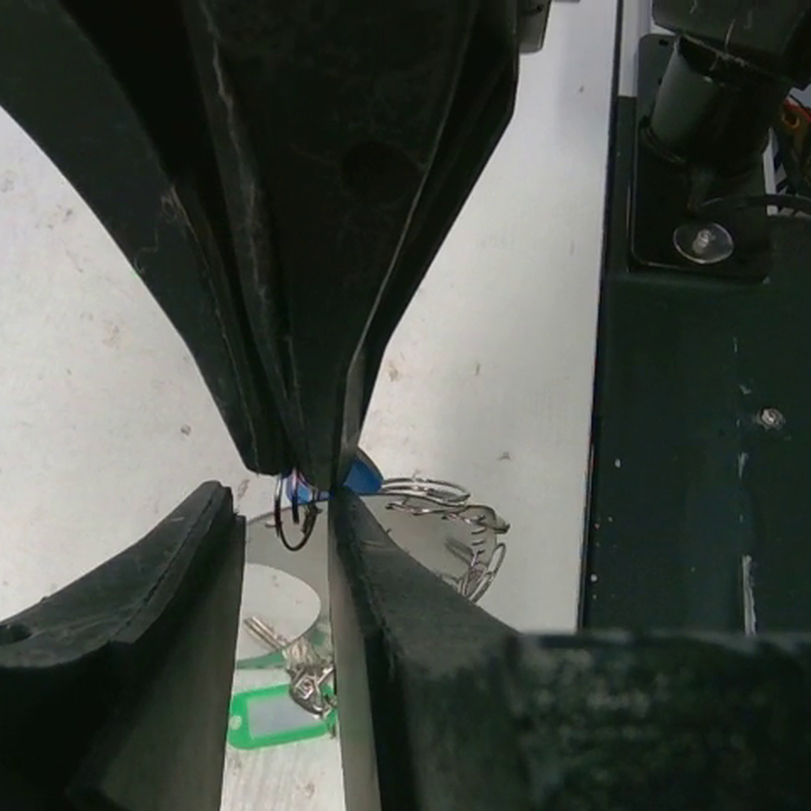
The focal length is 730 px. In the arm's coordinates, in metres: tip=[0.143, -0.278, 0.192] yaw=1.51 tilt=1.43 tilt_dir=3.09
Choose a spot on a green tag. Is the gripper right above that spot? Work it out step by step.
Green tag: pixel (269, 722)
Where the gripper would land: (278, 497)
Offset right in the image ≈ -0.024 m
Offset up in the image ≈ -0.015 m
Image right, in the arm's axes = (cos(yaw), sin(yaw)) = (cos(1.51), sin(1.51)) = (0.061, 0.998)
Image up, in the arm's axes = (-sin(yaw), cos(yaw)) = (-0.998, 0.061)
Move = offset right × image right + offset up × image up = -0.024 × (0.061, 0.998) + (-0.015) × (-0.998, 0.061) = (0.014, -0.025) m
New position = tip + move = (0.143, -0.278) + (0.014, -0.025) = (0.157, -0.303) m
Distance to move = √(0.014² + (-0.025)²) = 0.029 m
Lined up (within 0.02 m)? 0.029 ≥ 0.02, so no
